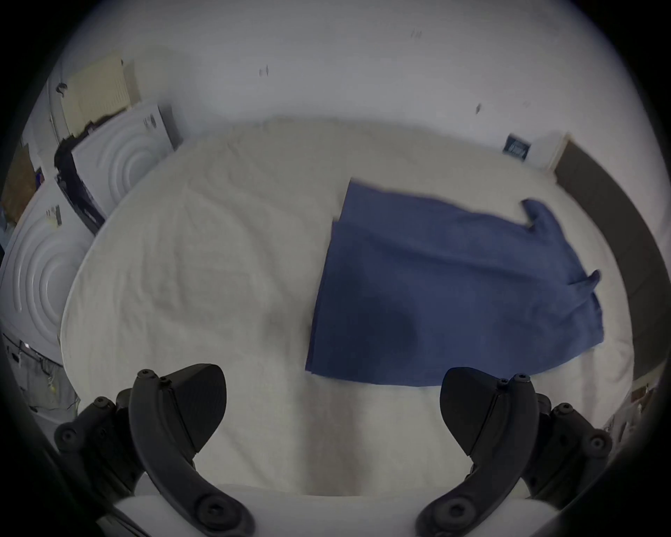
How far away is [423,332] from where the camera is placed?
0.661 feet

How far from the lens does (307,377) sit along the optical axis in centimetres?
18.0

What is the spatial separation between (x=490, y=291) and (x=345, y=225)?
23.7cm

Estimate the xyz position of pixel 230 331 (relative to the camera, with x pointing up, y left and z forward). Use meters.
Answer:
(-0.072, 0.122, 0.203)

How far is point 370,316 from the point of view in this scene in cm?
21.1

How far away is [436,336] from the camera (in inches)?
7.81

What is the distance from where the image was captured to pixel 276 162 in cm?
41.0

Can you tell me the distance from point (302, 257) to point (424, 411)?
0.760ft

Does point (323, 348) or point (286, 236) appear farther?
point (286, 236)

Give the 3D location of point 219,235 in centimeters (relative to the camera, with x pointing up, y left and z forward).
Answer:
(5.4, 18.5, 28.1)

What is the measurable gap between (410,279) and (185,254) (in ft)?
1.120

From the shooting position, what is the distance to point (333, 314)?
212 mm

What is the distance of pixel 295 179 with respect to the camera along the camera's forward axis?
0.362 meters

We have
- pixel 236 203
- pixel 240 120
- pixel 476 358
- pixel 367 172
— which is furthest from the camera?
pixel 240 120

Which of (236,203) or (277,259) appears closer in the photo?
(277,259)

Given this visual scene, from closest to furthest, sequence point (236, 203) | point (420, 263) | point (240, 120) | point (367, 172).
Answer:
point (420, 263), point (236, 203), point (367, 172), point (240, 120)

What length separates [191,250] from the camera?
267mm

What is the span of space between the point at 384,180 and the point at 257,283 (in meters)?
0.308

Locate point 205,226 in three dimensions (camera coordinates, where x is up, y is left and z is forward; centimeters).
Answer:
(7.4, 22.6, 29.3)

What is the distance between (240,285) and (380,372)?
0.634ft

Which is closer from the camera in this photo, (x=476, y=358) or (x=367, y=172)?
(x=476, y=358)

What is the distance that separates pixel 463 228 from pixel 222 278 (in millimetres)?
387

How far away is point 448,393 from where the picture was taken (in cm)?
7.2
